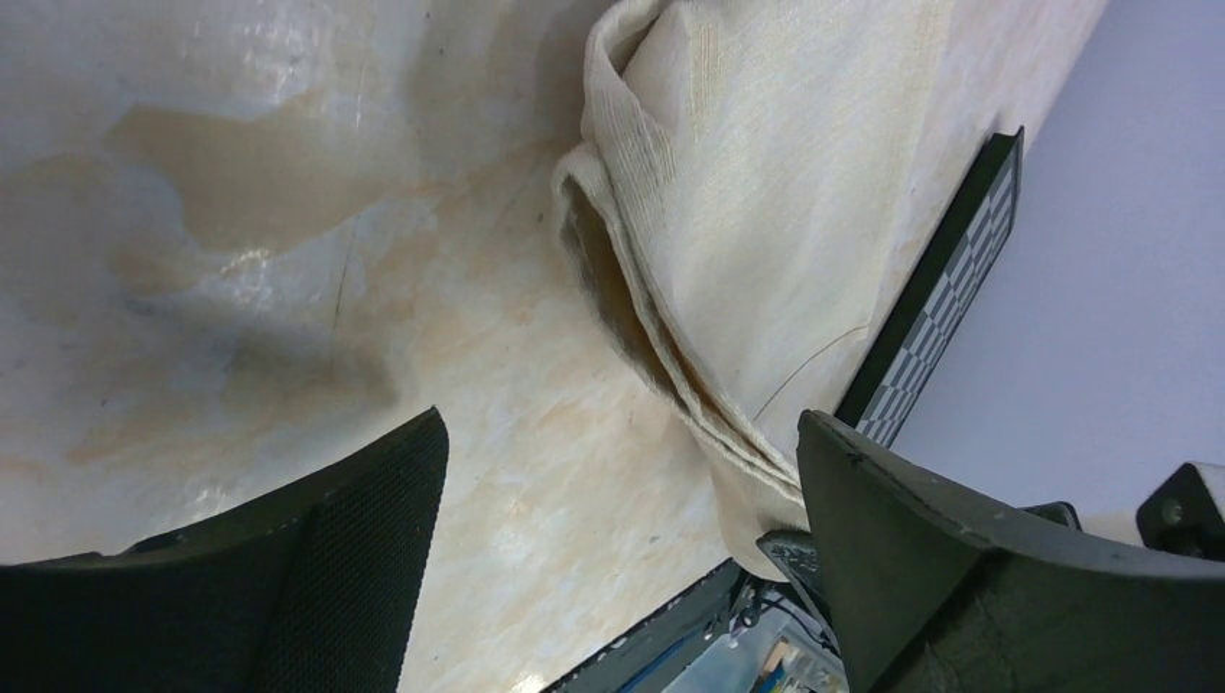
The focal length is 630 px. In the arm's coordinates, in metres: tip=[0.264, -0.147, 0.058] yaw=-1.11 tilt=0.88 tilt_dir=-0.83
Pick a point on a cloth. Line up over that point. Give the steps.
Cloth: pixel (728, 184)
Where the gripper would land: (497, 349)
Offset right in the picture ≈ 0.101 m
Offset up in the picture ≈ 0.018 m
Picture right, in the arm's axes = (cos(yaw), sin(yaw)) = (cos(-1.11), sin(-1.11)) = (0.445, -0.896)
Picture up, in the arm's axes = (-sin(yaw), cos(yaw)) = (0.896, 0.445)
Move = offset right × picture right + offset up × picture up = 0.101 × (0.445, -0.896) + 0.018 × (0.896, 0.445) = (0.061, -0.082) m
Goal = tip + move = (0.264, -0.147) + (0.061, -0.082) = (0.325, -0.229) m
Length of the move = √(0.061² + (-0.082)²) = 0.102 m
Lined up to begin with (within 0.02 m)? 0.102 ≥ 0.02, so no
